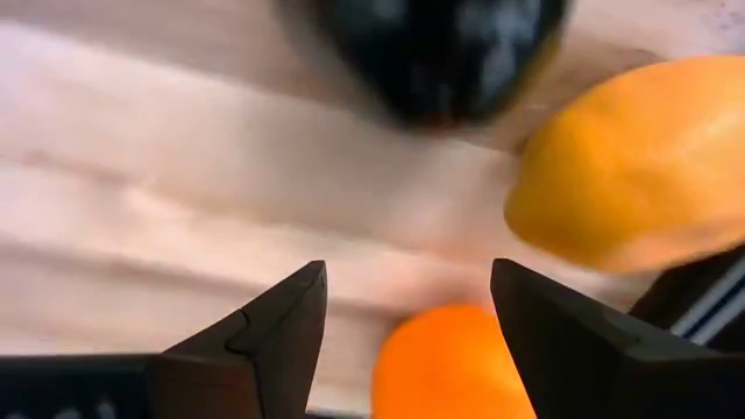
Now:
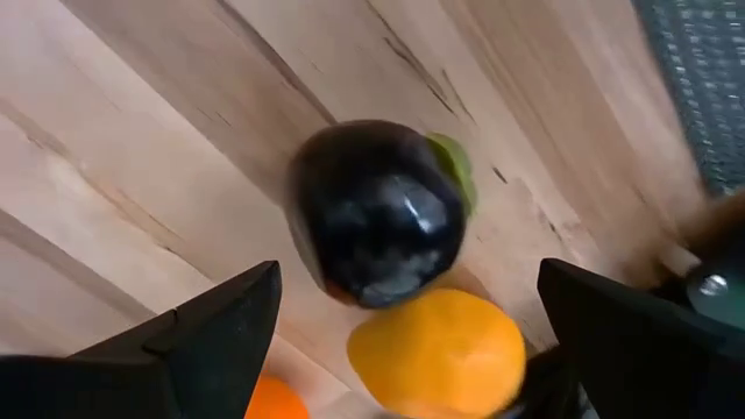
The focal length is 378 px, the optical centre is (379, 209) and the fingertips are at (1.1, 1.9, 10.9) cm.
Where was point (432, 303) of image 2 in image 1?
[582, 109]
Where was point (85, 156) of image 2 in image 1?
[147, 170]
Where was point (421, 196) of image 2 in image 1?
out of view
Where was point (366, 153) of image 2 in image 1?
out of view
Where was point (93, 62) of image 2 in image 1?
[82, 71]
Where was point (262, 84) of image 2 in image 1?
out of view
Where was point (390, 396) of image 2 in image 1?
[594, 249]
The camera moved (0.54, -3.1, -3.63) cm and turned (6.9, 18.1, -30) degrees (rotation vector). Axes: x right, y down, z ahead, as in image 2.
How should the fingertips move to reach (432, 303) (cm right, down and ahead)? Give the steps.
Match in image 1: (582, 109)
Lens distortion: small
Corrected for the turn = (582, 109) rotated by (-6.9, -18.1, 30) degrees = (458, 235)
Shift in y = 235 - 303 = -68 px
Pixels from centre = 235 - 209 = 26 px
Depth = (focal length * move down - pixels from centre * move ahead) / shift = (378 * (-3.1) - 26 * (-3.63)) / (-68) = (-1171.8 - (-94.38)) / (-68) = -1077.42 / (-68) = 15.8 cm
Right of the camera = (x - centre x) * depth / focal length = (432 - 379) * 15.8 / 378 = 2.2 cm
Down from the camera = (y - centre y) * depth / focal length = (303 - 209) * 15.8 / 378 = 3.9 cm
Offset = (right, down, depth) - fingertips = (2.2, 3.9, 15.8) - (1.1, 1.9, 10.9) = (1.1, 2.0, 4.9) cm
Would the fingertips close on that exact spot? no
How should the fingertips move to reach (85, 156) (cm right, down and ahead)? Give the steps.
Match in image 1: (147, 170)
Lens distortion: small
Corrected for the turn = (147, 170) rotated by (-6.9, -18.1, 30) degrees = (11, 35)
Shift in y = 35 - 156 = -121 px
Pixels from centre = 35 - 209 = -174 px
Depth = (focal length * move down - pixels from centre * move ahead) / shift = (378 * (-3.1) - (-174) * (-3.63)) / (-121) = (-1171.8 - 631.62) / (-121) = -1803.42 / (-121) = 14.9 cm
Right of the camera ~ -11.8 cm
Down from the camera ~ -2.1 cm
Offset = (right, down, depth) - fingertips = (-11.8, -2.1, 14.9) - (1.1, 1.9, 10.9) = (-12.9, -4.0, 4.0) cm
Would the fingertips close on that exact spot? no
